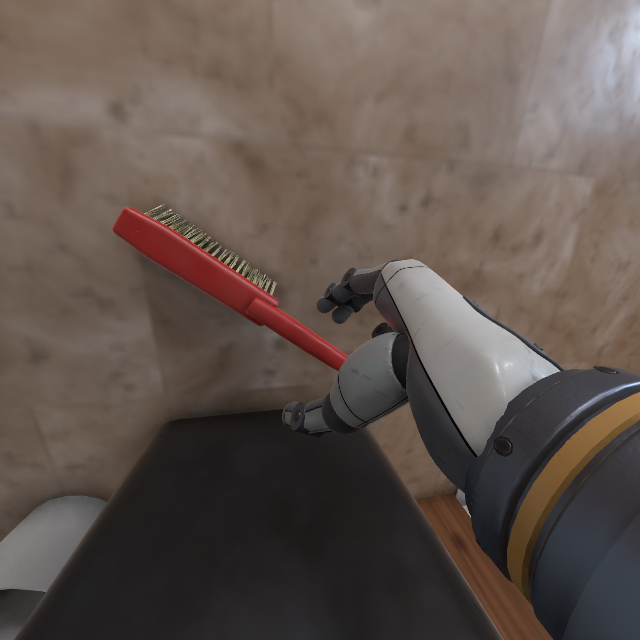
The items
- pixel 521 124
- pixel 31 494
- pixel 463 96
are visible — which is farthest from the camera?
pixel 31 494

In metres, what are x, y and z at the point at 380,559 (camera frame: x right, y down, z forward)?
(0.047, 0.187, 0.199)

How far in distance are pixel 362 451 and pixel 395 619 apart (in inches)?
5.65

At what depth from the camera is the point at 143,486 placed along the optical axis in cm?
25.5

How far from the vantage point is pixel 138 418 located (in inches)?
13.71

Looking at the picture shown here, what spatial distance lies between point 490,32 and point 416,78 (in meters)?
0.097

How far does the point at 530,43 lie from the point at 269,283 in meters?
0.413

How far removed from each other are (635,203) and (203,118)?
0.622 metres

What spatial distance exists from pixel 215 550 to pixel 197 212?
319 mm

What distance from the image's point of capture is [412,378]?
84 mm

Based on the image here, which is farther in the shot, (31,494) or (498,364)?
(31,494)

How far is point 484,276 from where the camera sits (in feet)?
1.258

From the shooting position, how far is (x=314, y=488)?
0.842ft

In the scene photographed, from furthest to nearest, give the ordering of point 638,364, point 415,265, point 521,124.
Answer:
point 638,364 > point 521,124 > point 415,265

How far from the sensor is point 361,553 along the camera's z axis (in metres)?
0.203

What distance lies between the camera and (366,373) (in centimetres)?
10.0

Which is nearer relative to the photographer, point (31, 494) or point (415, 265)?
point (415, 265)

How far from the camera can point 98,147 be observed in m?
0.252

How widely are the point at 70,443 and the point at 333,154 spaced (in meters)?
0.499

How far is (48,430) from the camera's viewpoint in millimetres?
330

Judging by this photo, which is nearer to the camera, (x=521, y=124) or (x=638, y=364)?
(x=521, y=124)

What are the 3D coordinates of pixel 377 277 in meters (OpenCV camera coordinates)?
(0.033, -0.024, 0.145)

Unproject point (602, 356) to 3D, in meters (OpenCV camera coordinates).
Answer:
(0.542, 0.070, 0.490)
